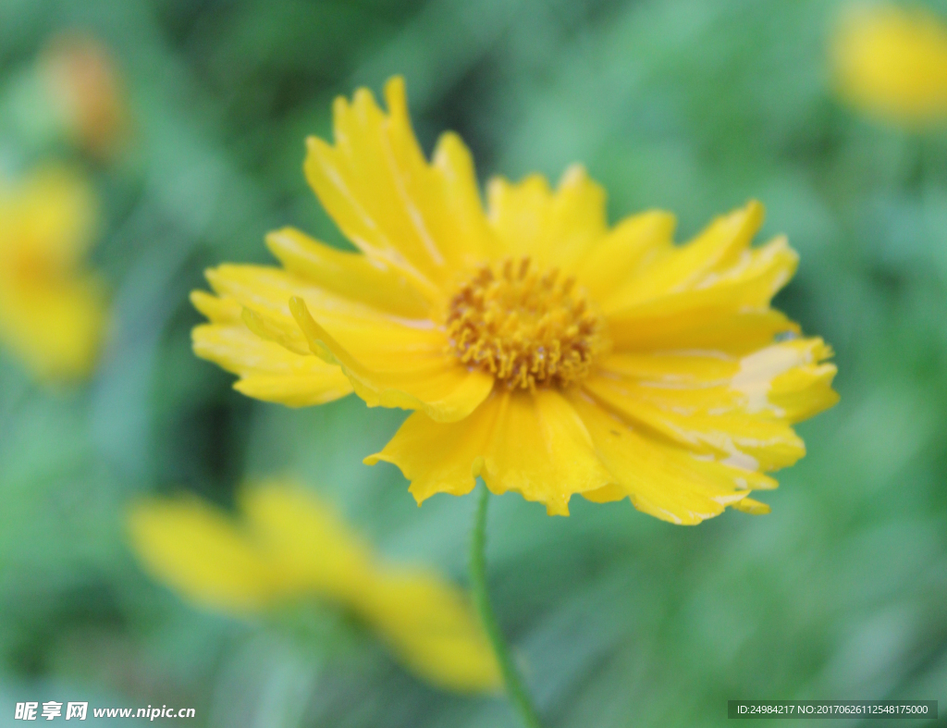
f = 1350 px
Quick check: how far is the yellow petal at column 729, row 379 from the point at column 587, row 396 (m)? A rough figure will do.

0.01 m

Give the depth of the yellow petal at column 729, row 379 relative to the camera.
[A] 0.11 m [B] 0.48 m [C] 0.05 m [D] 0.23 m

[A]

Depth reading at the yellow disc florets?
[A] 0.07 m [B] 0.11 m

[B]

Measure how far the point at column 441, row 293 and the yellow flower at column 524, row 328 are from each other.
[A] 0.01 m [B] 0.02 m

[A]

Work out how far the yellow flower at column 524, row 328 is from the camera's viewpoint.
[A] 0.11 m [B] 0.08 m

[A]

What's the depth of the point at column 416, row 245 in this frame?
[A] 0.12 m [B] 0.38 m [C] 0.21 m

[A]

